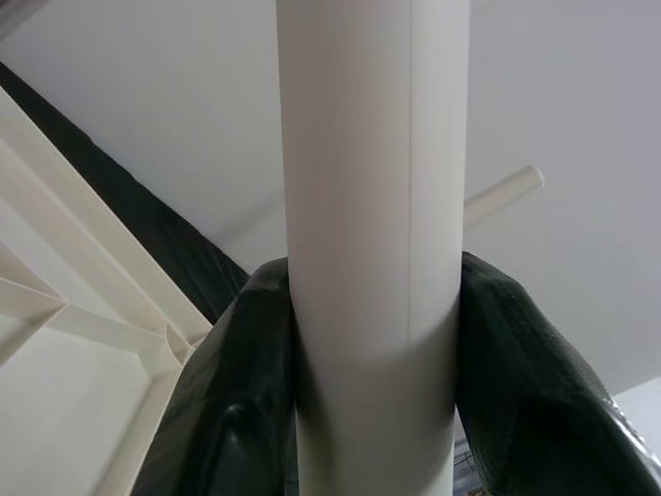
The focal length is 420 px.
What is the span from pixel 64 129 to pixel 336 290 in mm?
505

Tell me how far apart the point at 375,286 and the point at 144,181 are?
535 millimetres

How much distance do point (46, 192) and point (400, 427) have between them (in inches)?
13.16

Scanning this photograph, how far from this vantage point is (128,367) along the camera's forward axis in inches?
12.18

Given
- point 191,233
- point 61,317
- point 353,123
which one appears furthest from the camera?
point 191,233

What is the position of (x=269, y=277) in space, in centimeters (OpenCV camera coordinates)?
(-1.2, 0.6, 7.8)

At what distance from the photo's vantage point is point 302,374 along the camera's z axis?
0.244ft

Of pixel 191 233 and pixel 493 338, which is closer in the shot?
pixel 493 338

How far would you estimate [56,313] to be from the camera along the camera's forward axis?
269mm

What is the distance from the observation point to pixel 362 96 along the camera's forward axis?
63 mm

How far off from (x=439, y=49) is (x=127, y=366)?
32.0 centimetres

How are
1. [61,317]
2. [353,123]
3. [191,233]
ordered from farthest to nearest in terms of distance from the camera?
[191,233] > [61,317] > [353,123]

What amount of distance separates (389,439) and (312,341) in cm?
2.2

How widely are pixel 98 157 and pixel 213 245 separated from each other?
0.190 metres

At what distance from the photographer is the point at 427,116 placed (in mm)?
65

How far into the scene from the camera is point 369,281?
6.6 cm

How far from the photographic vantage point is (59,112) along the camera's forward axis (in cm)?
46.5

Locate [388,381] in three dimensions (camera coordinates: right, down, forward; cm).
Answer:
(0.9, 2.2, 6.9)

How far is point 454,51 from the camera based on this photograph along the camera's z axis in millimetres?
66

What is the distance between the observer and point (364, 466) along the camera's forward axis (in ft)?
0.241

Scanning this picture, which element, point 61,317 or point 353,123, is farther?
point 61,317

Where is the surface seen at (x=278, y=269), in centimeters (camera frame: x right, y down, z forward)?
(-1.1, 0.4, 8.1)

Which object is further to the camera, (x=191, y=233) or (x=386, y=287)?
(x=191, y=233)
